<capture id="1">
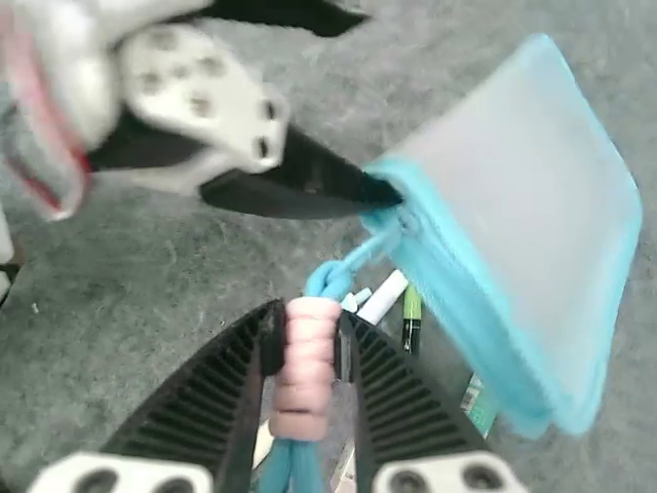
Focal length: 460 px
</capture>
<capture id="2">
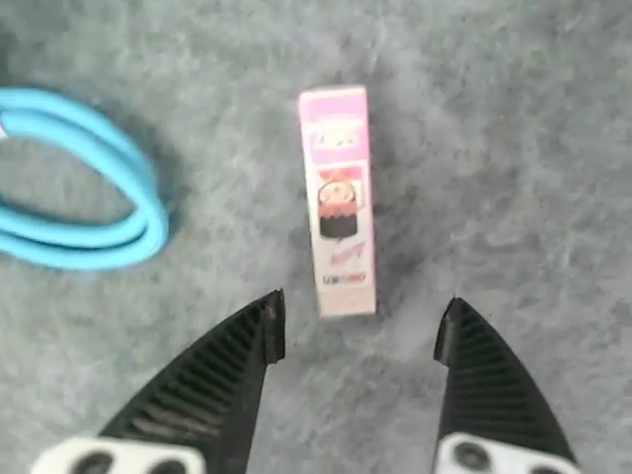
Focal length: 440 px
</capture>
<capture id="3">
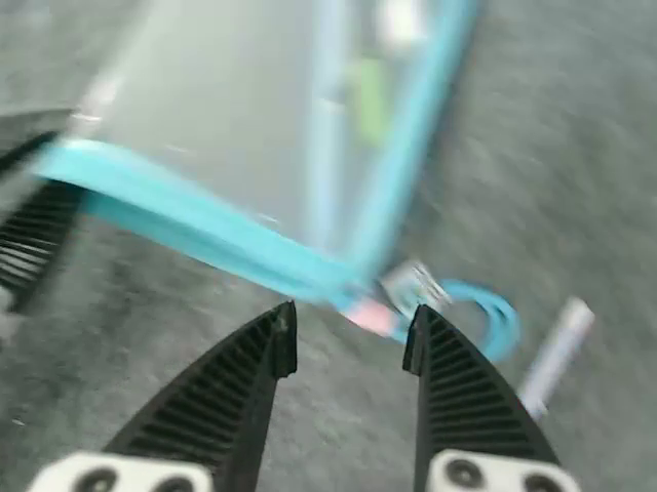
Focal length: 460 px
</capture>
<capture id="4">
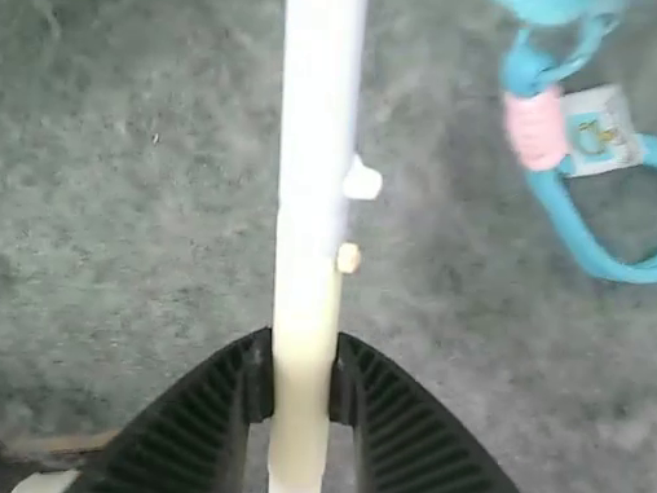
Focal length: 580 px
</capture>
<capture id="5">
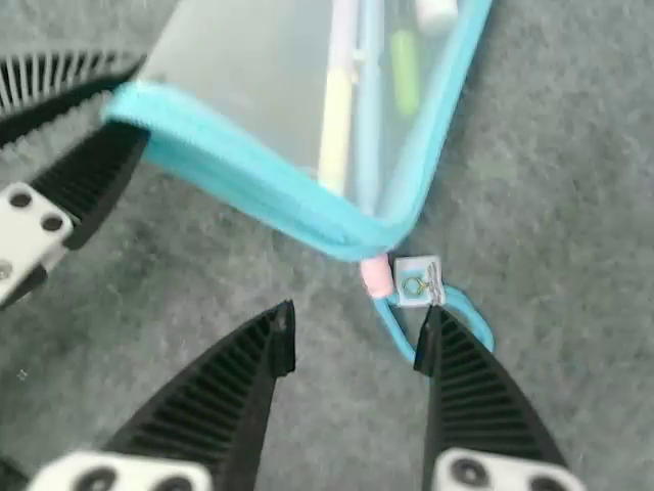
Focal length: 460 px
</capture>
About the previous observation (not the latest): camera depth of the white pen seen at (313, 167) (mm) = 104
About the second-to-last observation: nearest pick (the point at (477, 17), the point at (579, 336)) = point at (477, 17)
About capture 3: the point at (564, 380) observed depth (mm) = 285
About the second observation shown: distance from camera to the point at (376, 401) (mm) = 152
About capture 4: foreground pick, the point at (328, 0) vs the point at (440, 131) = point at (328, 0)
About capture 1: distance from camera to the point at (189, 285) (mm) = 246
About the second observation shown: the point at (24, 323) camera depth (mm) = 138
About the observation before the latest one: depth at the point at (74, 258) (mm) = 205
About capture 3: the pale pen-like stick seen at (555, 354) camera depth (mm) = 283
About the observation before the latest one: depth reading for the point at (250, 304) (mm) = 212
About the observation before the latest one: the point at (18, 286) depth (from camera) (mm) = 207
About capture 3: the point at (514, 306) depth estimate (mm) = 278
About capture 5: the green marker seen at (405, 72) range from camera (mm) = 243
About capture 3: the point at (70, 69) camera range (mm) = 246
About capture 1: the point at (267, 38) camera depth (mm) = 273
